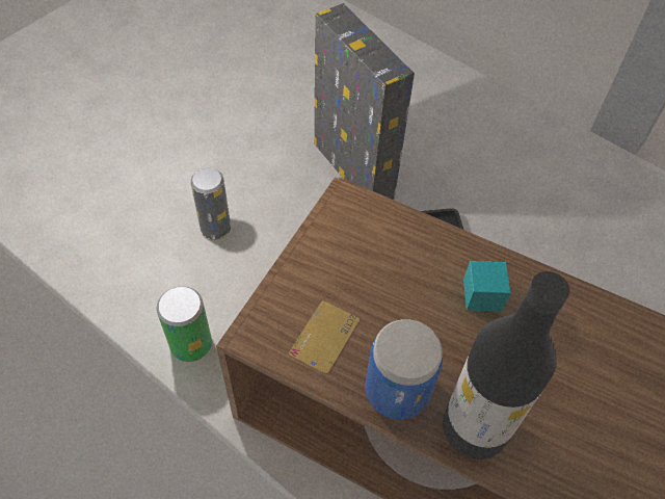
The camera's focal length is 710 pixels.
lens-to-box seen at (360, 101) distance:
111.3 centimeters
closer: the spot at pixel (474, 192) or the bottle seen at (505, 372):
The bottle seen at (505, 372)
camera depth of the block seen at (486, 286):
85.7 centimeters
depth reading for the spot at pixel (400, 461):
98.4 centimeters
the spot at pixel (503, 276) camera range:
86.6 centimeters
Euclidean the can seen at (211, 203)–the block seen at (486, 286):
48.8 centimeters
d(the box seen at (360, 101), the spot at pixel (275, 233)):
27.7 centimeters
